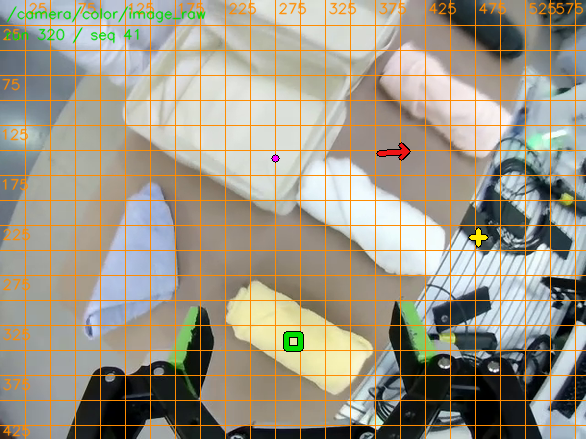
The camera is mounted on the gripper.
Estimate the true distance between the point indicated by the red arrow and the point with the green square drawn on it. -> roughly 0.367 meters
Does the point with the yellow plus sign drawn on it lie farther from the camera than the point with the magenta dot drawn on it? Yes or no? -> yes
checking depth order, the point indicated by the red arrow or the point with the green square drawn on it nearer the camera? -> the point with the green square drawn on it
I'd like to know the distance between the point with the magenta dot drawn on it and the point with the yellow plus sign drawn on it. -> roughly 0.490 meters
